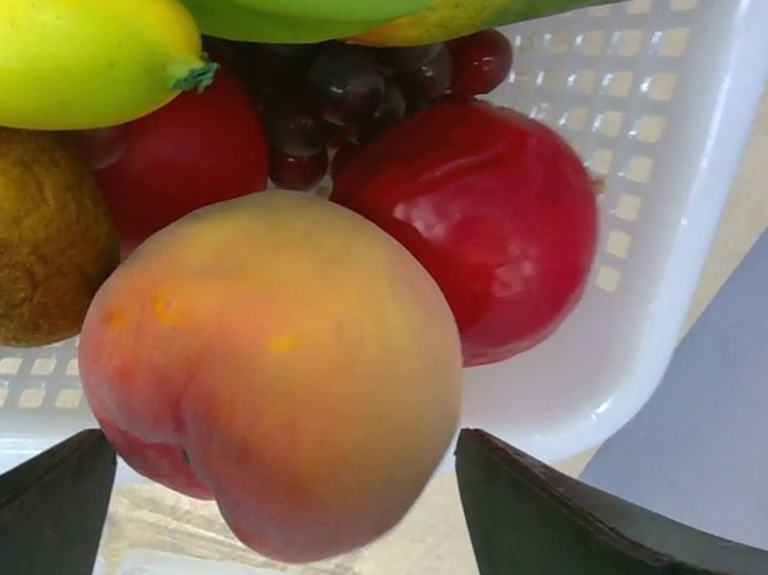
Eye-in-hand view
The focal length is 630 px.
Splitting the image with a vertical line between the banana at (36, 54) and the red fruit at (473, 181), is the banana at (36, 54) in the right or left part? Left.
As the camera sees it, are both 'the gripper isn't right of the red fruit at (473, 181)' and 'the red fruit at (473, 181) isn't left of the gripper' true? Yes.
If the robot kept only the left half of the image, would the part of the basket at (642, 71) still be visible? No.
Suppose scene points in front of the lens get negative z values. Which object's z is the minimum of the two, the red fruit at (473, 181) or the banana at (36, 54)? The red fruit.
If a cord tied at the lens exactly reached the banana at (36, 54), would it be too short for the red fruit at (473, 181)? Yes.
